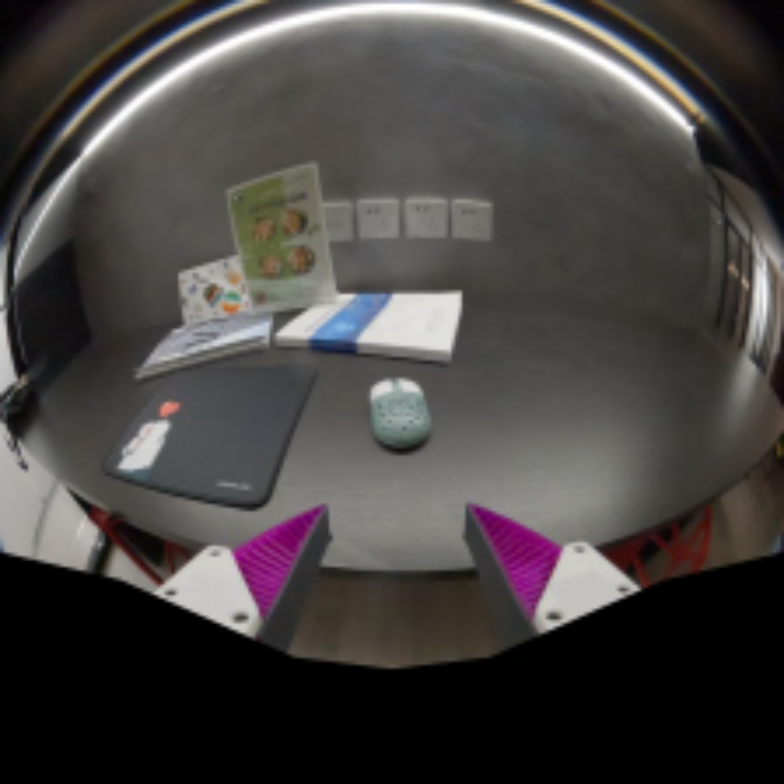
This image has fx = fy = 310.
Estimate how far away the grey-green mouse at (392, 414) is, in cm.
32.1
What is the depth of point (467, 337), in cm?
52.2
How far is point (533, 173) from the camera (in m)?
0.497
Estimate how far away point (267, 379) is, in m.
0.420
